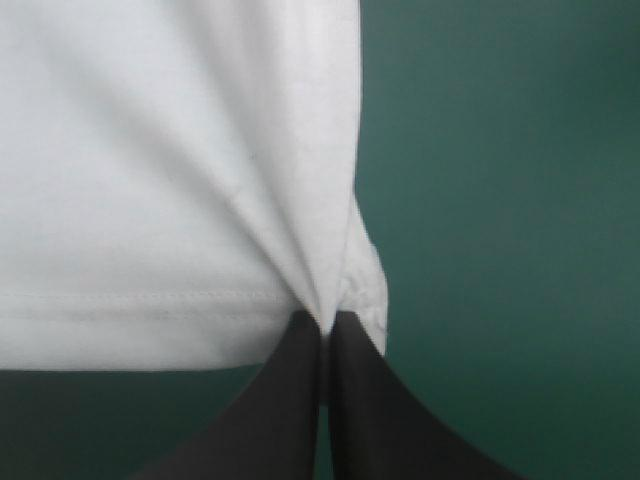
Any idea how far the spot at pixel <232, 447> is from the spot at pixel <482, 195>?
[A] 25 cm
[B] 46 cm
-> [A]
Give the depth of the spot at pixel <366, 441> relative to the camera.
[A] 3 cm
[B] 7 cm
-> [B]
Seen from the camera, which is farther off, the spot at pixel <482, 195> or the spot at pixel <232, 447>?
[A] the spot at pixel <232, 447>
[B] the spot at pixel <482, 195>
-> [B]
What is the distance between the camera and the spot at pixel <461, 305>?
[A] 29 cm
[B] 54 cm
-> [A]
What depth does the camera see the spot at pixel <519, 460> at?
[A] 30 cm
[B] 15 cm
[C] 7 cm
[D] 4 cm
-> [A]
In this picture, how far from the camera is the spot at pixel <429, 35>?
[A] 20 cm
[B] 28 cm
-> [B]
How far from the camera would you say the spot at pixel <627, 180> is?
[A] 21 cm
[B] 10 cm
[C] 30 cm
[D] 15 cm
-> [C]
